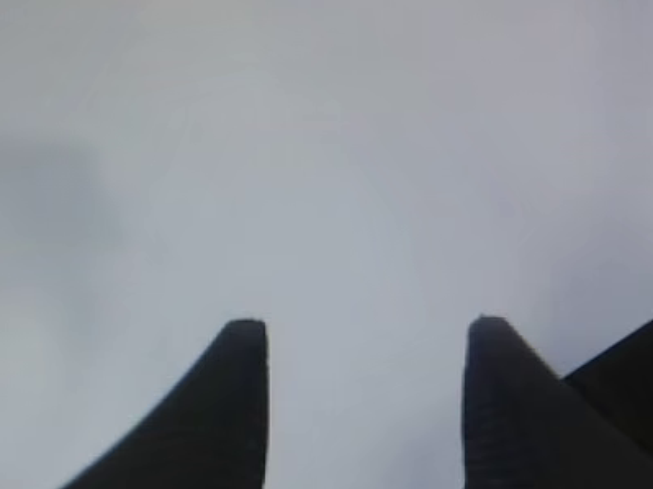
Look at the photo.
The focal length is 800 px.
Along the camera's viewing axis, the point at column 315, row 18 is 31.4 centimetres out.
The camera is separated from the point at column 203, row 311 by 33.9 centimetres.
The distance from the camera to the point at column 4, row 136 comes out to 32.7 centimetres.
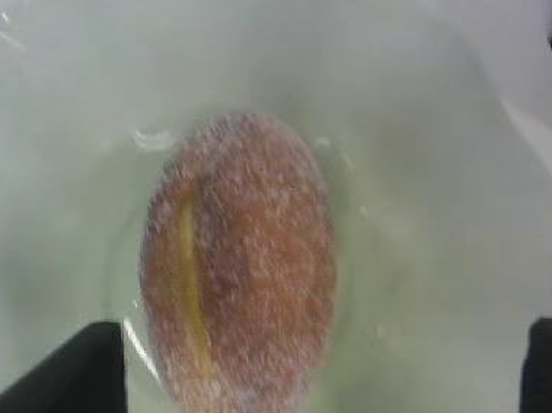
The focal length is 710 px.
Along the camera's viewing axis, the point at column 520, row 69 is 29.1 centimetres out.
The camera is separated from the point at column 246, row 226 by 21.0 centimetres.
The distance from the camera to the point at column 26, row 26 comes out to 23.9 centimetres.
